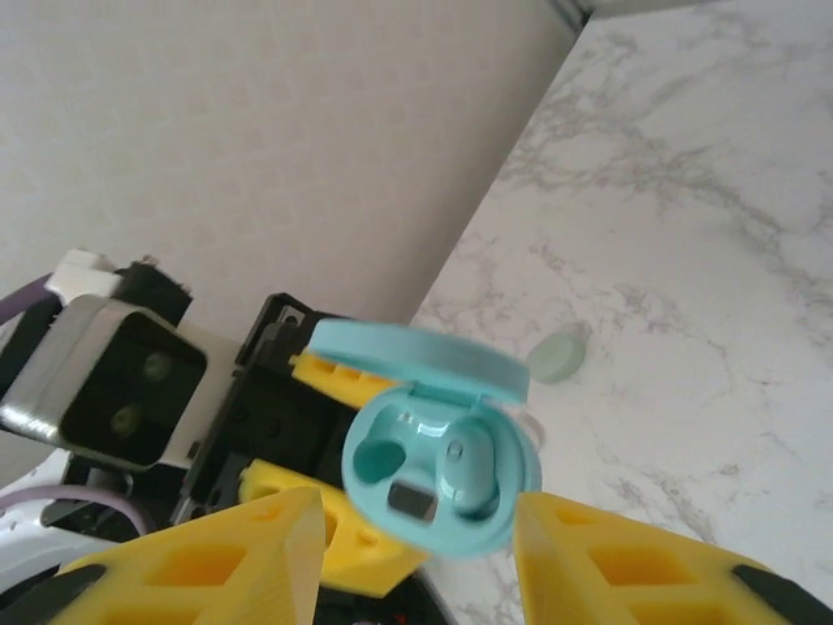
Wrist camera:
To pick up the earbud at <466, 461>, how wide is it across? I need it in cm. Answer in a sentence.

A grasp on the earbud at <466, 461> requires a jaw opening of about 1.4 cm.

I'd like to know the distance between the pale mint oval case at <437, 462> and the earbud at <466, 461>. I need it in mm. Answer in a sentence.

The Euclidean distance from the pale mint oval case at <437, 462> to the earbud at <466, 461> measures 10 mm.

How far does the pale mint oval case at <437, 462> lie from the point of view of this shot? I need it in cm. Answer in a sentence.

In this image, the depth of the pale mint oval case at <437, 462> is roughly 13.1 cm.

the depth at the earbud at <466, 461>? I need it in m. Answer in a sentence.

The earbud at <466, 461> has a depth from the camera of 0.124 m.

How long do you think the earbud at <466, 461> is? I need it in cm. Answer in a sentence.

Measured end to end, the earbud at <466, 461> is approximately 2.2 cm.

